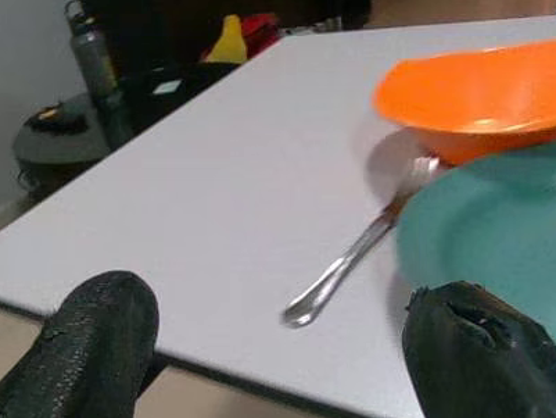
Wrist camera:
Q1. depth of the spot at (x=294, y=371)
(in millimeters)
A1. The estimated depth of the spot at (x=294, y=371) from the camera is 305 mm.

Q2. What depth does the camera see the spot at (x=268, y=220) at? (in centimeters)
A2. In this image, the depth of the spot at (x=268, y=220) is roughly 44.2 cm.

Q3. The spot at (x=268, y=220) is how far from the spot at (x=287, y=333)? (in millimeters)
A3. The straight-line distance between the spot at (x=287, y=333) and the spot at (x=268, y=220) is 130 mm.

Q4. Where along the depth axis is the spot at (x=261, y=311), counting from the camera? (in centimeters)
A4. The depth of the spot at (x=261, y=311) is 35.1 cm.

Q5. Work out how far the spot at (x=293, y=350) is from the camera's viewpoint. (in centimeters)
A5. The estimated depth of the spot at (x=293, y=350) from the camera is 31.8 cm.

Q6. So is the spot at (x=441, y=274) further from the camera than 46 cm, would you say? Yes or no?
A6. No

